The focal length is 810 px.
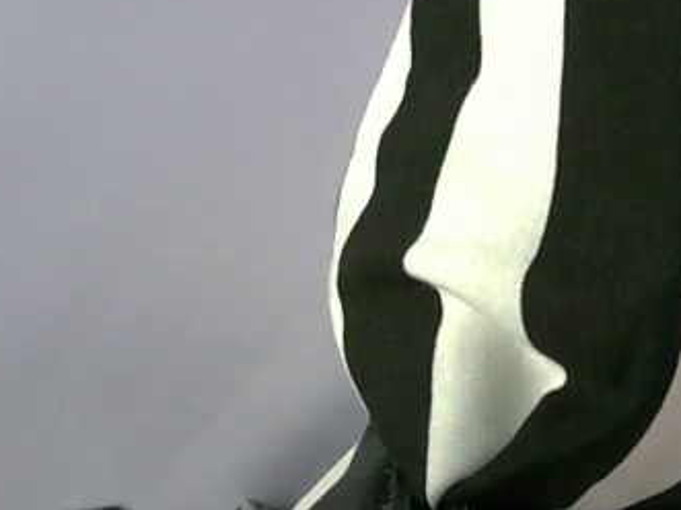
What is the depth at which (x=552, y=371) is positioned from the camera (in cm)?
8.5

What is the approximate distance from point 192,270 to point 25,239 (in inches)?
4.50

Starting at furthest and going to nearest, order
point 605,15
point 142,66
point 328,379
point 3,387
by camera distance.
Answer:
point 328,379, point 3,387, point 142,66, point 605,15

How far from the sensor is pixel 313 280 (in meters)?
0.663

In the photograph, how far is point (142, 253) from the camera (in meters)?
0.596

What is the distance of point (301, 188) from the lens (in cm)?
61.7

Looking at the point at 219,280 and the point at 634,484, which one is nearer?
the point at 634,484

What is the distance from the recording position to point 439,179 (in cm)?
10.0

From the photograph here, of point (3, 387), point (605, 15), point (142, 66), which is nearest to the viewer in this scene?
point (605, 15)

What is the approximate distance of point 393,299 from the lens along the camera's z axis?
102 millimetres

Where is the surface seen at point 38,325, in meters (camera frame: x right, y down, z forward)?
(-0.211, 0.051, 0.592)

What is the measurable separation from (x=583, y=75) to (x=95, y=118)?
493mm

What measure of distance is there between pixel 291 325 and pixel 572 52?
0.601 m

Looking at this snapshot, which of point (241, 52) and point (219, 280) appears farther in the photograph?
point (219, 280)

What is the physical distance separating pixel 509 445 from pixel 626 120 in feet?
0.122

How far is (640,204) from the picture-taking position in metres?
0.079

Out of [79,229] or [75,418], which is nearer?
[79,229]

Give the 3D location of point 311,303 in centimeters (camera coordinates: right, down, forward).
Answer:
(-2.3, 4.1, 67.2)

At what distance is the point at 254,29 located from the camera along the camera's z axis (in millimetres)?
548

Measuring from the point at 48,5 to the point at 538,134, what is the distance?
0.469m

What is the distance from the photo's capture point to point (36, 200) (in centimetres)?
54.9

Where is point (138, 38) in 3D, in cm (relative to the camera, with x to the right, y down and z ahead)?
(-12.2, -13.2, 52.5)
